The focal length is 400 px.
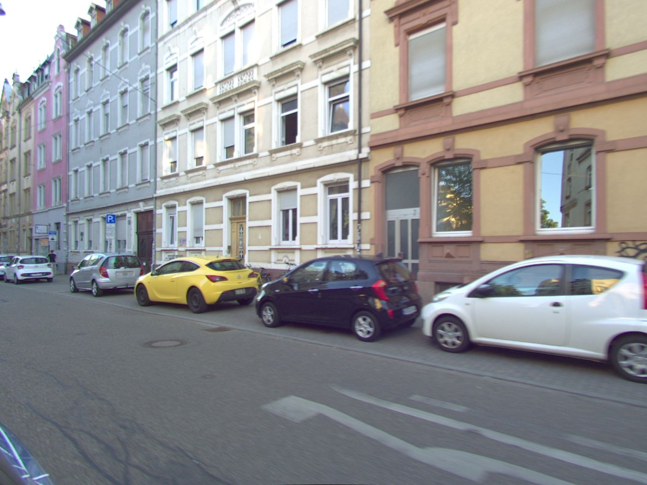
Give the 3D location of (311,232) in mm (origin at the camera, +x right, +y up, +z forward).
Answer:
(-418, 339, 13869)

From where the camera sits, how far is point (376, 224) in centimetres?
1208

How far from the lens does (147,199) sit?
21466 mm

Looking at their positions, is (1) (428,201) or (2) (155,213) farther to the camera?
(2) (155,213)

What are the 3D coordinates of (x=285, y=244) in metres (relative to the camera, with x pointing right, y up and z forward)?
(-1.42, -0.06, 15.07)

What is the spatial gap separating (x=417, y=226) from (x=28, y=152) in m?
40.8

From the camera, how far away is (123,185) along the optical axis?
24.2 metres

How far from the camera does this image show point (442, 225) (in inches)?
463

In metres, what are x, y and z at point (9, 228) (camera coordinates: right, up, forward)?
(-31.63, 1.41, 41.08)

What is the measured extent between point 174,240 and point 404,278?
15.8 meters

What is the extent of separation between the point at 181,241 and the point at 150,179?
15.1ft

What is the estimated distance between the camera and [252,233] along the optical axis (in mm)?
15966

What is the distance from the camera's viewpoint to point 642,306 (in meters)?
4.66

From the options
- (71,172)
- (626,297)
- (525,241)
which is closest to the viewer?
(626,297)

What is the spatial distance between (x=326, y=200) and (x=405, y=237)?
3.23 m

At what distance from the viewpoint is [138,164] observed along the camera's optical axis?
2263cm

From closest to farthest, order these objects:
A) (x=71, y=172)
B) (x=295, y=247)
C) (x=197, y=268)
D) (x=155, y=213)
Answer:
(x=197, y=268)
(x=295, y=247)
(x=155, y=213)
(x=71, y=172)

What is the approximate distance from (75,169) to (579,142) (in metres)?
31.3

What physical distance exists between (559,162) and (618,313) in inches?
306

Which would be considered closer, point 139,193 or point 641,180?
point 641,180

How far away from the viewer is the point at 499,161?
977 cm

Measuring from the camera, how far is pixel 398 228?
11886 millimetres

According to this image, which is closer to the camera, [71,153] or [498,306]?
[498,306]
